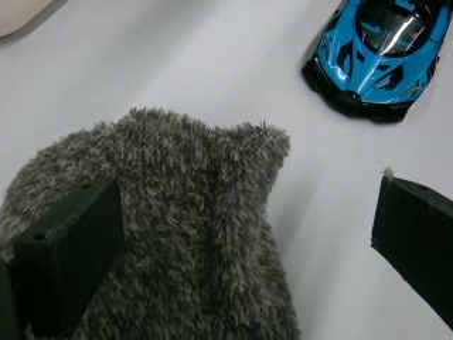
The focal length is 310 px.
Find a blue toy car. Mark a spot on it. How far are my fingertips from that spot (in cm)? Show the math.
Where the fingertips would meet: pixel (247, 190), depth ≈ 11.4 cm
Blue toy car: pixel (370, 68), depth ≈ 17.5 cm
Ahead = object depth − fingertip depth = 17.5 − 11.4 = 6.1 cm
Right of the fingertips ≈ 7.6 cm
Down from the fingertips ≈ -6.6 cm
Total distance = √(ahead² + right² + down²) = √(6.1² + 7.6² + (-6.6)²) = 11.8 cm
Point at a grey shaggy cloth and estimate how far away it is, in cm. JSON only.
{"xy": [194, 286], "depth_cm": 11.8}
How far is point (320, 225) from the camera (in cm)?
15.9
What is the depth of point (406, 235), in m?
0.071
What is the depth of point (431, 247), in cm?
6.4
